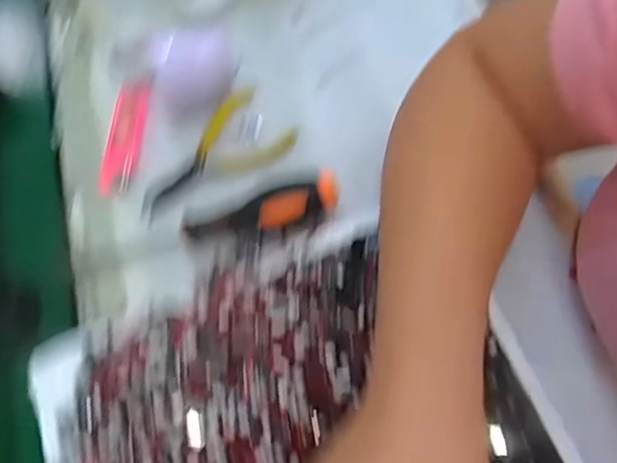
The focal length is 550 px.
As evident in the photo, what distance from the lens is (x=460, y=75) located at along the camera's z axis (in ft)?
0.956

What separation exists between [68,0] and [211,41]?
144 mm

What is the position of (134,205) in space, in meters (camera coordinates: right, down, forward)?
(-0.121, -0.018, 0.395)

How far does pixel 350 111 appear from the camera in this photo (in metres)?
0.403

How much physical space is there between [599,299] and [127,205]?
1.013 feet

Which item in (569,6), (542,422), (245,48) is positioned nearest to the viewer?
(569,6)

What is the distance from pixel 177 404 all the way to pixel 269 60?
251mm

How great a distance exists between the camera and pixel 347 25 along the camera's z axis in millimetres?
431

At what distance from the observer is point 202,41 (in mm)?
406

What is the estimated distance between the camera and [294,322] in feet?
1.071

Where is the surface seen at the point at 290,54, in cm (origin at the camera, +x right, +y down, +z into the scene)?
(-1.3, -13.3, 41.8)

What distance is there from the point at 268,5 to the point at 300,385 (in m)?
0.287

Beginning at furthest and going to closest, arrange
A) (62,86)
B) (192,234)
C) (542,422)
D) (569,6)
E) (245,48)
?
(62,86)
(245,48)
(192,234)
(542,422)
(569,6)

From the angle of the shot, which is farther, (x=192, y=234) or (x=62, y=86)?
(x=62, y=86)

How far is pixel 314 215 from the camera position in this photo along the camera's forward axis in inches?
13.96

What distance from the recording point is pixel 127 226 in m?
0.391

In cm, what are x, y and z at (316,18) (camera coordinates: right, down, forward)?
(0.7, -16.5, 42.8)

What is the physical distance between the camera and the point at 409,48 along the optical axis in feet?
1.390

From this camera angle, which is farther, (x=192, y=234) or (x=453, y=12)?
(x=453, y=12)

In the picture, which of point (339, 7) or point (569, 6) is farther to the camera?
point (339, 7)

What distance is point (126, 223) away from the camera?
392mm

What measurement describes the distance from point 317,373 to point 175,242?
0.132m

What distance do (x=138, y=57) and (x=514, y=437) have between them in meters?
0.351
